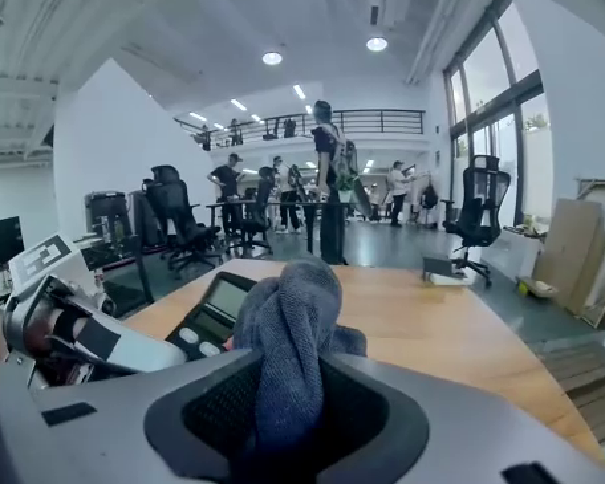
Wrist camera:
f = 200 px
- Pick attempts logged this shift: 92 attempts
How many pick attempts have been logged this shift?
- 92 attempts
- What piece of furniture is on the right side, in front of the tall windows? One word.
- Chair
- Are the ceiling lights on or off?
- The ceiling lights are on.
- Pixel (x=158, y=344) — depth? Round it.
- 0.1 metres
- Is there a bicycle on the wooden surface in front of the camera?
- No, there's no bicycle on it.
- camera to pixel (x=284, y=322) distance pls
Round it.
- 0.1 metres
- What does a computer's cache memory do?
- It keeps frequently used data close to the processor so it can be accessed faster.
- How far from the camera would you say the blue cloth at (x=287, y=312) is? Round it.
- 0.1 metres
